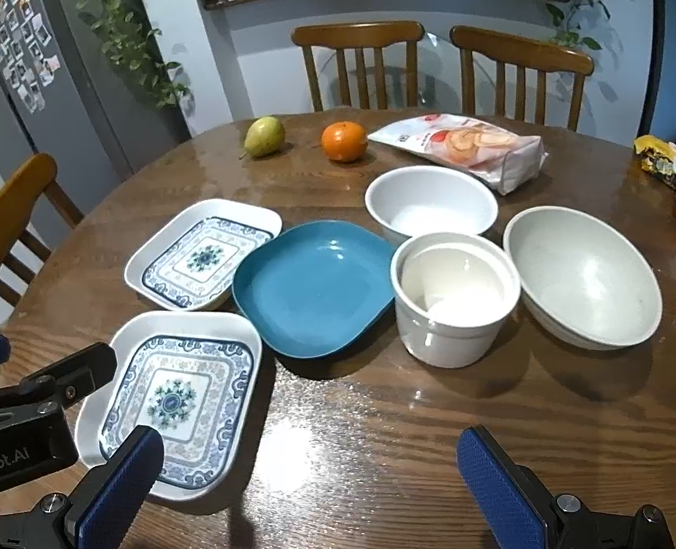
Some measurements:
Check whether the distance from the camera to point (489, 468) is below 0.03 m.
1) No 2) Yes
1)
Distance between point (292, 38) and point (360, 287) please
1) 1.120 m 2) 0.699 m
1)
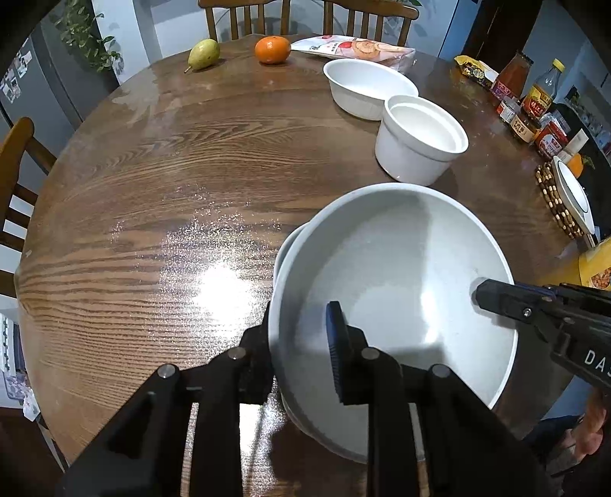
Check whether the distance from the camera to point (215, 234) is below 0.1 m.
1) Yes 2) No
2)
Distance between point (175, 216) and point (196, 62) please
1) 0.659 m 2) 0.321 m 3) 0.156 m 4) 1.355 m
2)
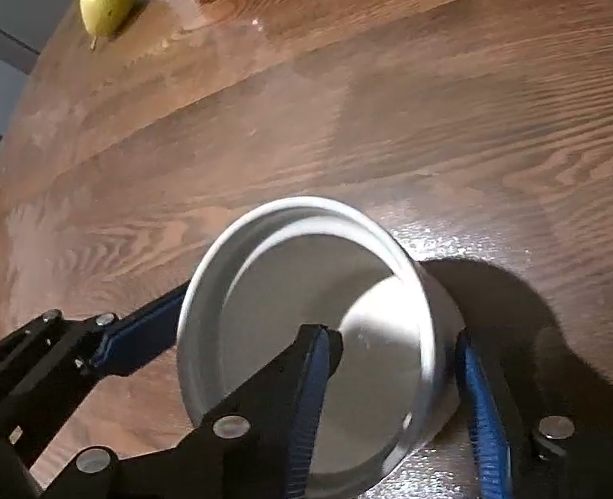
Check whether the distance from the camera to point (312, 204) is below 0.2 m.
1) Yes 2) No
1)
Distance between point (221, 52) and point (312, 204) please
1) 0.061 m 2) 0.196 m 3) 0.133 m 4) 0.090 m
2)
